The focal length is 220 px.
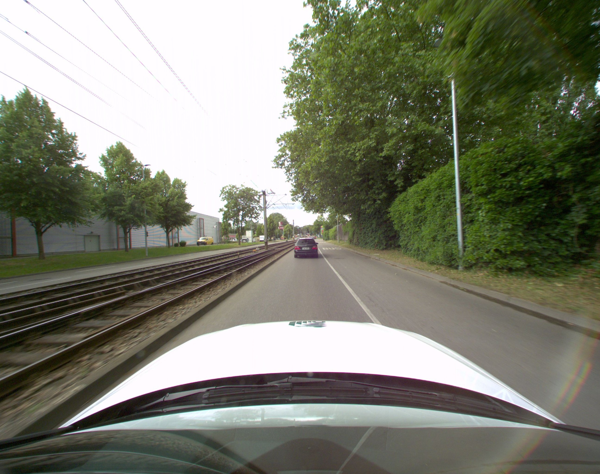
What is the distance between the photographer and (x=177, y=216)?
118ft

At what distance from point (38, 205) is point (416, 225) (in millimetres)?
27324

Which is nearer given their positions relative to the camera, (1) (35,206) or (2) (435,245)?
(2) (435,245)

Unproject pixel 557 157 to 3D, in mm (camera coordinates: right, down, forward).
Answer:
(6643, -2031, 5878)

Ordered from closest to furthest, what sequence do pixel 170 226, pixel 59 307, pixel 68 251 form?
pixel 59 307 < pixel 68 251 < pixel 170 226

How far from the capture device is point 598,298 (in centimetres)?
423

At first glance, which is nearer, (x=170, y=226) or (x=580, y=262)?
(x=580, y=262)

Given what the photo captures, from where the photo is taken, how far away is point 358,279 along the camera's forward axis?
803cm

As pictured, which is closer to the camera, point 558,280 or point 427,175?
point 558,280

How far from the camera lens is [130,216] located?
983 inches

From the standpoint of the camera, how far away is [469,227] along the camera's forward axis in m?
7.77

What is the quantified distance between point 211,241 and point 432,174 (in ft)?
168

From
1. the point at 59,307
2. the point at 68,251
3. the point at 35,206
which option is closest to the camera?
the point at 59,307

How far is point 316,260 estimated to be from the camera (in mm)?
14766

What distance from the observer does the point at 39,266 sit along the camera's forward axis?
17.0 m

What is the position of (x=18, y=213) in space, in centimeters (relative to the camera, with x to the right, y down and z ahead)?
(-2295, -174, 1805)

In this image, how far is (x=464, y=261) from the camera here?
766 centimetres

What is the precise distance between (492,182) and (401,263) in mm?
5087

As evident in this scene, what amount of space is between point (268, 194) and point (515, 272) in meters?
25.9

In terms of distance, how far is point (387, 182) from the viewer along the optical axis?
15009mm

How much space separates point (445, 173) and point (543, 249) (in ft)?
12.6

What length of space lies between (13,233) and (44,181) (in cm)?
1067

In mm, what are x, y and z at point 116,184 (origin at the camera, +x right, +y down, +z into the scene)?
(-21954, -5904, 26311)
